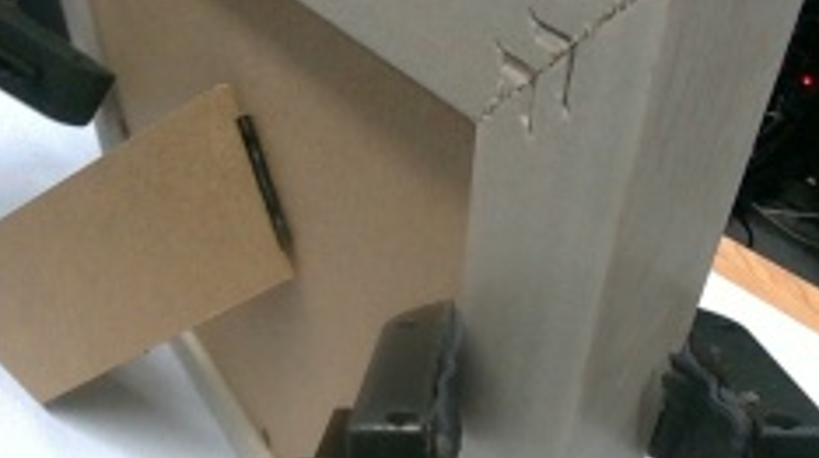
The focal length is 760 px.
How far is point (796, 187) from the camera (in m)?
2.124
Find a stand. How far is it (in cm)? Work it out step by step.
Position in the image: (124, 239)
Endpoints: (84, 169), (169, 337)
Size in pixels = √((169 - 84)² + (337 - 169)²) = 188 px
Actual size ≈ 5.7 cm
Depth = focal length · actual size / size in pixels = 760 · 5.7 / 188 = 23.0 cm
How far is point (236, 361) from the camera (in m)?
0.258
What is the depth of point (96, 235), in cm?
22.7
